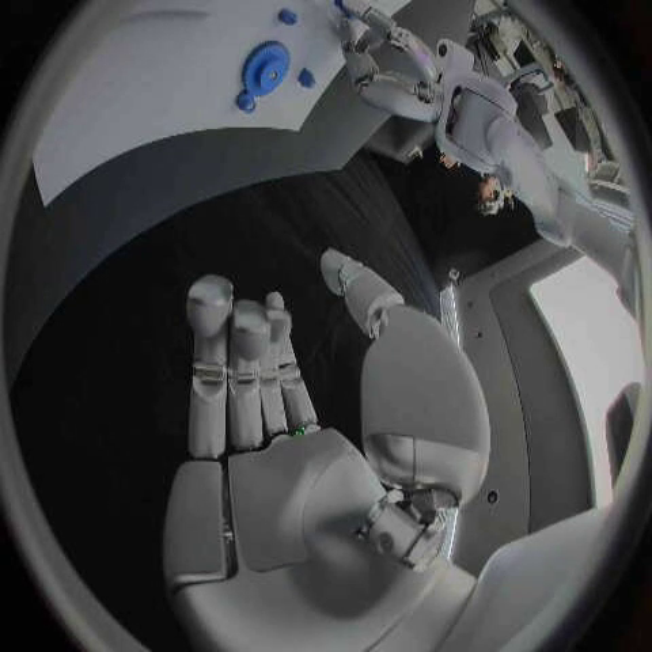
1. Where along the depth axis is the point at (245, 131), counting from the camera? Tell me briefly.
The distance between the lens and the point at (245, 131) is 20.3 centimeters.
2. Where along the depth axis is the point at (341, 124), counting from the camera? Tell me briefly.
The distance between the lens and the point at (341, 124) is 37.1 centimeters.
3. Where along the depth axis is the point at (262, 152), counting from the camera? Tell me briefly.
The distance between the lens and the point at (262, 152) is 28.3 centimeters.
4. Where along the depth axis is the point at (277, 148), counting from the camera? Tell me briefly.
The distance between the lens and the point at (277, 148) is 30.5 centimeters.
5. Where along the depth axis is the point at (185, 158), counting from the camera? Tell me briefly.
The distance between the lens and the point at (185, 158) is 16.0 centimeters.
6. Where along the depth axis is the point at (307, 137), counting from the camera? Tell me briefly.
The distance between the lens and the point at (307, 137) is 34.0 centimeters.
